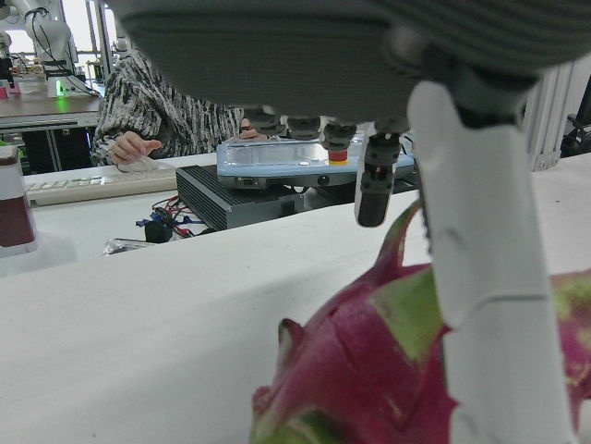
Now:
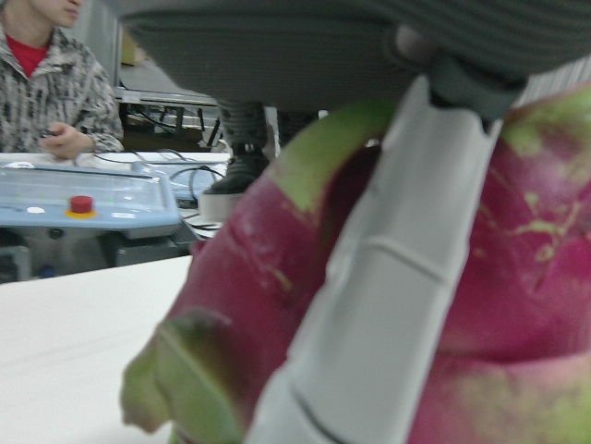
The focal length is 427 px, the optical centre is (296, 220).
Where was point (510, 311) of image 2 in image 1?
out of view
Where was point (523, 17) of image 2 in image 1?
on the gripper
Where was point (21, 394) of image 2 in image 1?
hidden
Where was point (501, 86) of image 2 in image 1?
on the gripper
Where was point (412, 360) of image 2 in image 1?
out of view
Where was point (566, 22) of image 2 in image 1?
on the gripper
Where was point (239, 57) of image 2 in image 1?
on the gripper
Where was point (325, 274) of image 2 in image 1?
on the gripper
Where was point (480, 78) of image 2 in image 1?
on the gripper
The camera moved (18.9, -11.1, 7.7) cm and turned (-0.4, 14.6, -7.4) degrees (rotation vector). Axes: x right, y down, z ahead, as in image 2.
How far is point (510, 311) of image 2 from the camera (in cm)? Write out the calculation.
Match in image 1: out of view, so can't triangulate
Depth ~ 8.3 cm
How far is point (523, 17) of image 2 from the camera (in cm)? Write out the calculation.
Match in image 1: it moves with the camera, so can't triangulate
Depth ~ 6.5 cm
